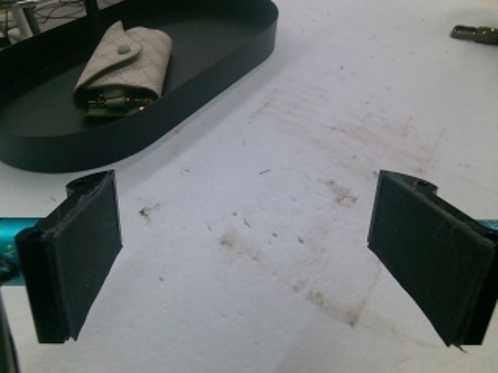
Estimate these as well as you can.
The beige quilted pouch measures 2.2 inches across.
Along the camera's viewing axis, the black oval tray is 9.7 inches out.
The camera's distance to the beige quilted pouch comes out to 9.5 inches.
